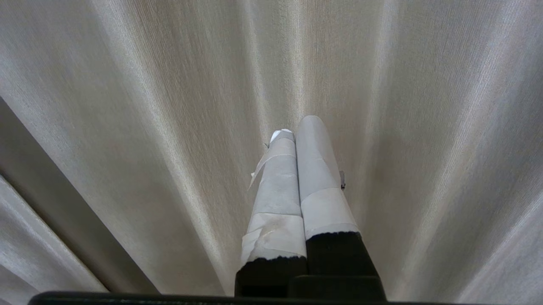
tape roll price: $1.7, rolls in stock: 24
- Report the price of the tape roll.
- $1.7
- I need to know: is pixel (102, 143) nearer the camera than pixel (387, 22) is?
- No.
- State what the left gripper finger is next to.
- The left gripper finger is next to the right gripper finger.
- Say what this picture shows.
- Two gripper fingers wrapped in white material point toward a pleated, greyish-beige curtain.
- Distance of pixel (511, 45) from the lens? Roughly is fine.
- Depth: 19 centimetres.
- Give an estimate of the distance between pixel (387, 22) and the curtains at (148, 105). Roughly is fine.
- About 21 centimetres.
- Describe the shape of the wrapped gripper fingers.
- They are long and narrow with rounded tips.
